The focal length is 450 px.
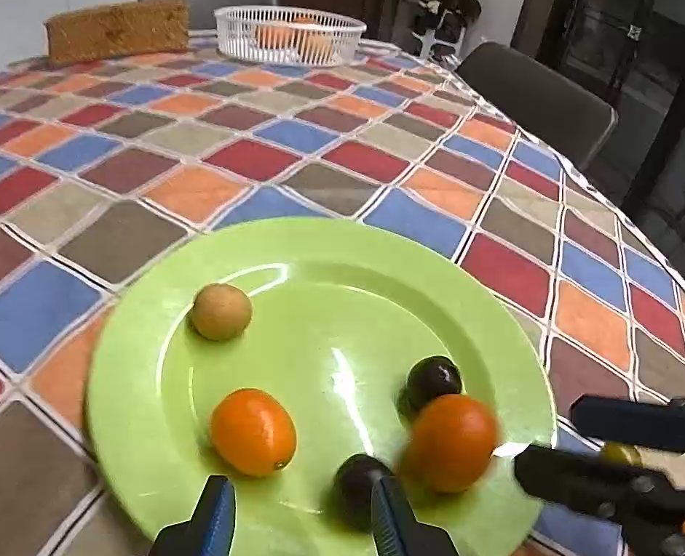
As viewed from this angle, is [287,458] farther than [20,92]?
No

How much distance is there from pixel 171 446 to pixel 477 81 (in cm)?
82.6

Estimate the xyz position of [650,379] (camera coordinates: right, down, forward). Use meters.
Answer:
(0.232, 0.060, 0.271)

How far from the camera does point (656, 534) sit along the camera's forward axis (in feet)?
0.230

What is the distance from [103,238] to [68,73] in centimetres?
54.5

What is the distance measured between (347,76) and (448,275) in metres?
0.517

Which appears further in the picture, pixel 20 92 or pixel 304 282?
pixel 20 92

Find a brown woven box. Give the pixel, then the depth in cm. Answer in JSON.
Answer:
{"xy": [119, 31], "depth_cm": 63.3}

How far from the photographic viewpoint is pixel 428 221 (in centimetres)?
35.1

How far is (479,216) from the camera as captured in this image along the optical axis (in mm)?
379

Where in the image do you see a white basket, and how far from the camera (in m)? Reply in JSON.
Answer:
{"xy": [290, 31], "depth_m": 0.637}

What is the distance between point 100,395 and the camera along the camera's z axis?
16.0 centimetres

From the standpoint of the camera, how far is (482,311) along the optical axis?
25.1cm

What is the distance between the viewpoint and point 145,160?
0.357 metres

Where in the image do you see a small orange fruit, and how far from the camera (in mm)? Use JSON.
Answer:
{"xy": [252, 432], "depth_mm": 152}

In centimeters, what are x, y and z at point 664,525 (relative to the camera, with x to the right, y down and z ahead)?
(7.9, 5.2, 7.4)

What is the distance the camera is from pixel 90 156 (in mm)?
358

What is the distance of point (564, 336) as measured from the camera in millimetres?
281

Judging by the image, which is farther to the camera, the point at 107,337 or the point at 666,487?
the point at 107,337

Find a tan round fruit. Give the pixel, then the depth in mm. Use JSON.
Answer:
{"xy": [222, 312], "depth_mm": 201}

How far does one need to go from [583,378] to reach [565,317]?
5.5 cm
